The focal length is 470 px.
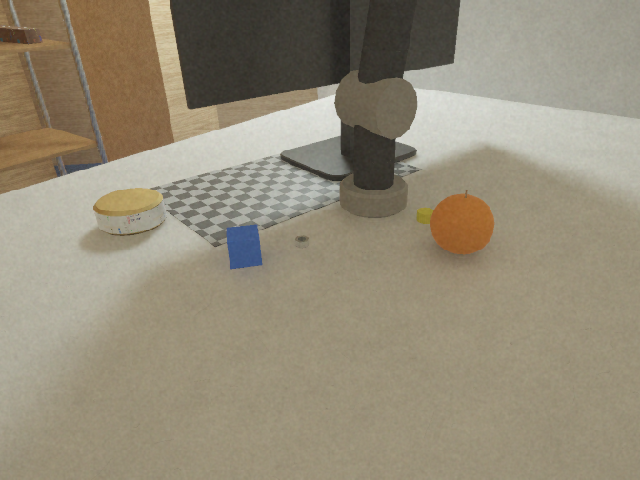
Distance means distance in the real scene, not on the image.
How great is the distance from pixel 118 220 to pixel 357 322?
1.138 ft

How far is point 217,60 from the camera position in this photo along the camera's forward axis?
0.657 m

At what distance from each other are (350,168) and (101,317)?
0.460 meters

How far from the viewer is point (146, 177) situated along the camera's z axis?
0.818 meters

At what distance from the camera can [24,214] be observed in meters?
0.703

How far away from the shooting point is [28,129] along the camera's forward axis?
2.212 meters

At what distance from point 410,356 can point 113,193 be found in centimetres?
47.1

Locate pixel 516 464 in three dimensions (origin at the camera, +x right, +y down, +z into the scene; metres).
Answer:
(0.138, 0.157, 0.321)

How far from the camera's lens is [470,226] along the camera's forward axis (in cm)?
52.5

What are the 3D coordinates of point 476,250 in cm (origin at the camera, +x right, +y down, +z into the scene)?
(18.5, 1.2, 54.6)

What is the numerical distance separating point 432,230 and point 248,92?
346mm

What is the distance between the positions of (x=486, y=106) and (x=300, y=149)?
1.970ft

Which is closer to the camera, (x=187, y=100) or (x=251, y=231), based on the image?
(x=251, y=231)

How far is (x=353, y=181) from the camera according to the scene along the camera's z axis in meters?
0.687

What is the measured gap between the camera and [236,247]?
0.546 m

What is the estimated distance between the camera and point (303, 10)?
0.711 m

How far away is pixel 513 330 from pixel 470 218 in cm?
14.0

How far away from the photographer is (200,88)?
65.6 cm

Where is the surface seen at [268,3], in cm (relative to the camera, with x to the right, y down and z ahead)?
(-7.1, -33.2, 67.3)
